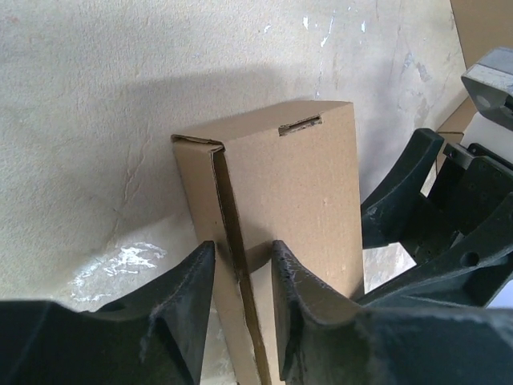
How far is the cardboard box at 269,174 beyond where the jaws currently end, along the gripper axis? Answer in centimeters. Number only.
2.1
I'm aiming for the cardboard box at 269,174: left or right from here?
right
